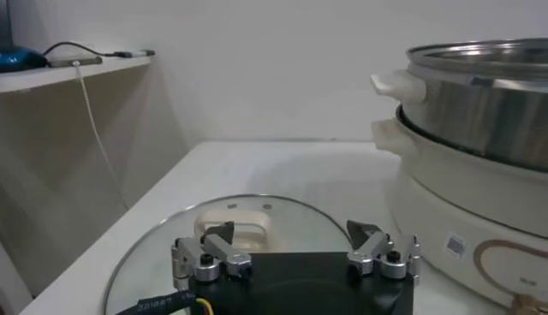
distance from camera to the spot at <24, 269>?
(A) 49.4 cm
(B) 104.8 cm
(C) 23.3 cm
(B)
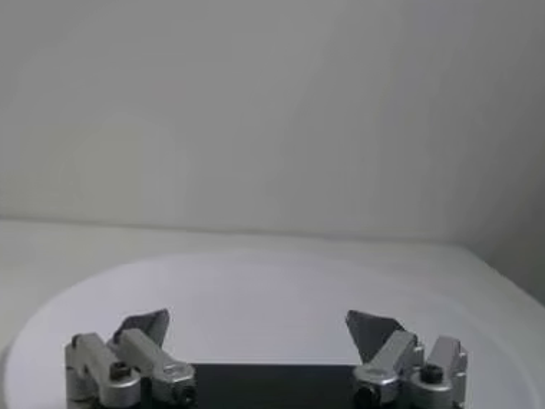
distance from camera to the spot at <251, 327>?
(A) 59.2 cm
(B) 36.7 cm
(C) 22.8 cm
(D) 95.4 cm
(B)
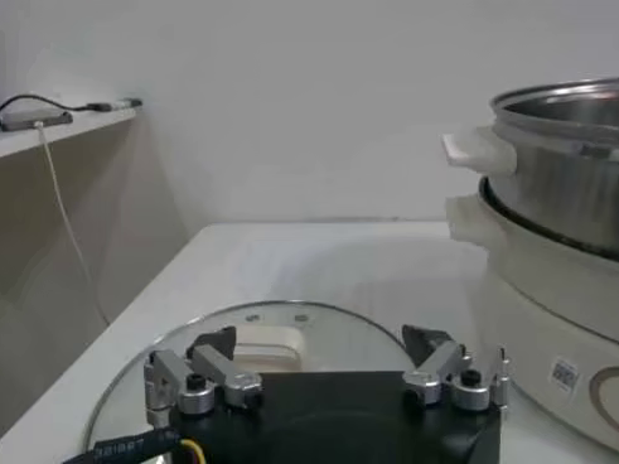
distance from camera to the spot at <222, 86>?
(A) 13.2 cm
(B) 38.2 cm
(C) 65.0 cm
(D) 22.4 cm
(C)
